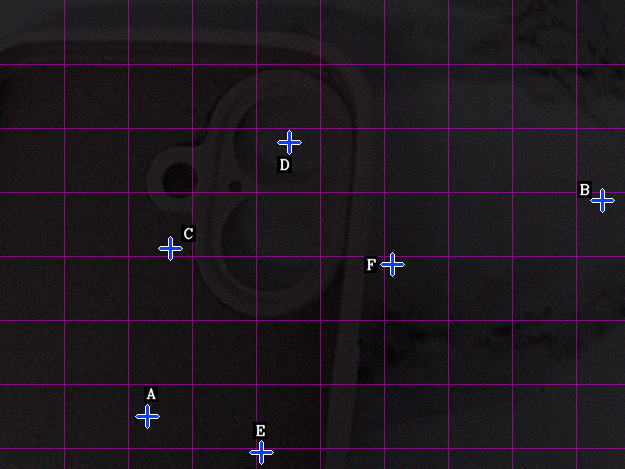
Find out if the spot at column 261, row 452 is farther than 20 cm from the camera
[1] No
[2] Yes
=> 1
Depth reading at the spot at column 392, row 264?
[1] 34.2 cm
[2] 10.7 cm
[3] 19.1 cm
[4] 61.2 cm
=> 2
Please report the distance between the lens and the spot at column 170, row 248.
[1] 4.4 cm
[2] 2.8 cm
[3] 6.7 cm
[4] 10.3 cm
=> 4
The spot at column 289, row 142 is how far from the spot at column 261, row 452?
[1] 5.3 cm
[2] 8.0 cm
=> 1
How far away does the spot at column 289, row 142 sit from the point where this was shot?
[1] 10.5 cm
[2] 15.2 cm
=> 1
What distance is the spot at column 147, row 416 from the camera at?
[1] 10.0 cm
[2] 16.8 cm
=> 1
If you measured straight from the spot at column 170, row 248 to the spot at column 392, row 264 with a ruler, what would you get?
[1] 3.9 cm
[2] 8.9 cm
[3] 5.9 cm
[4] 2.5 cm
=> 1
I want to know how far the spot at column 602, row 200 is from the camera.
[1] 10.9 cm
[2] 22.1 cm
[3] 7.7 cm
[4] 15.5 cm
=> 1
